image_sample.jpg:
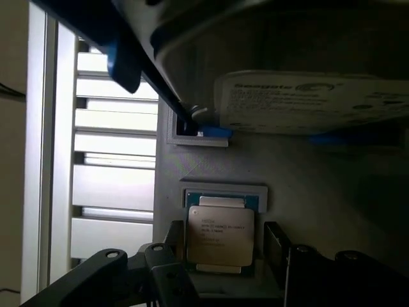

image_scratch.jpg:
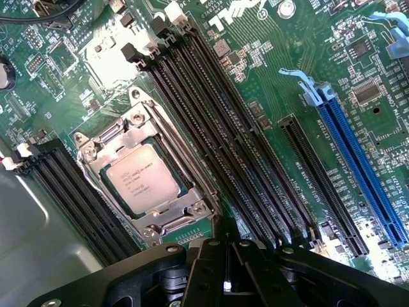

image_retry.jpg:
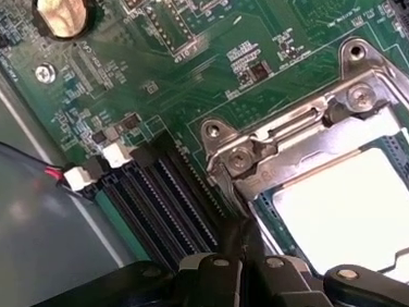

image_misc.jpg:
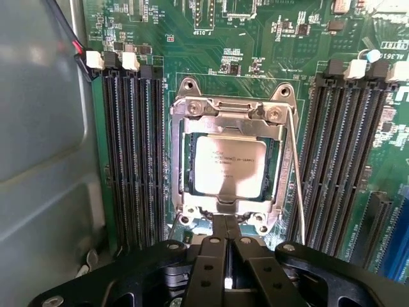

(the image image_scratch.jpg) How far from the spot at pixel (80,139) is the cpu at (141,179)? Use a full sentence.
Between the cpu at (141,179) and the spot at pixel (80,139), the distance is 5.6 centimeters.
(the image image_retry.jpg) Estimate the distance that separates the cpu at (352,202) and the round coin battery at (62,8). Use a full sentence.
The vector from the cpu at (352,202) to the round coin battery at (62,8) has a length of 12.2 centimeters.
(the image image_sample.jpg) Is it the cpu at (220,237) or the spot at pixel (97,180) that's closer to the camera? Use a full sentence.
Of the cpu at (220,237) and the spot at pixel (97,180), the lower depth value goes to the cpu at (220,237).
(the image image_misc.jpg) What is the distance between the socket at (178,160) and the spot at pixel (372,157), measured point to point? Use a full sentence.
Measured point to point, the socket at (178,160) and the spot at pixel (372,157) are 11.9 centimeters apart.
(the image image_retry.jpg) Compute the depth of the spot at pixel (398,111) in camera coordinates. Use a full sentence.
Judging by eye, the spot at pixel (398,111) is 13.5 centimeters from the camera.
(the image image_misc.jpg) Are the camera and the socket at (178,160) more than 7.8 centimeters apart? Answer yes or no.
yes
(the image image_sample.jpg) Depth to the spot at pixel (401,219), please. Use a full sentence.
The camera sees the spot at pixel (401,219) at a depth of 16.4 centimeters.
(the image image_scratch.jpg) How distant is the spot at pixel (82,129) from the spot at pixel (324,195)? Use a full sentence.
The direct distance between the spot at pixel (324,195) and the spot at pixel (82,129) works out to 15.9 centimeters.
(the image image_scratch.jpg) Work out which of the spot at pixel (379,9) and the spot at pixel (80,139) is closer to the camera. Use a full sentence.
In the comparison between the spot at pixel (379,9) and the spot at pixel (80,139), the closer to the camera is the spot at pixel (379,9).
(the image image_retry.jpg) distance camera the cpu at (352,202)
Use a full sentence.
Looking through the camera, the cpu at (352,202) is about 14.7 centimeters away.
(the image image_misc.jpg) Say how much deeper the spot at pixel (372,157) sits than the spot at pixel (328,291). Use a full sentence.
The depth of the spot at pixel (372,157) exceeds that of the spot at pixel (328,291) by 6.5 centimeters.
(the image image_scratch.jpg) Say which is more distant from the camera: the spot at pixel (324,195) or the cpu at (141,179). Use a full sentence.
In terms of distance to the camera, between the spot at pixel (324,195) and the cpu at (141,179) the larger belongs to the cpu at (141,179).
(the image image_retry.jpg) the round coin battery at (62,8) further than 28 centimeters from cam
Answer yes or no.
no
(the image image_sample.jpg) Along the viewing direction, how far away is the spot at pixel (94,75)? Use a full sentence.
The camera is separated from the spot at pixel (94,75) by 17.9 centimeters.
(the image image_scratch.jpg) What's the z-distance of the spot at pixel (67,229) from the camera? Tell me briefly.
The spot at pixel (67,229) sits 20.5 centimeters from the camera.
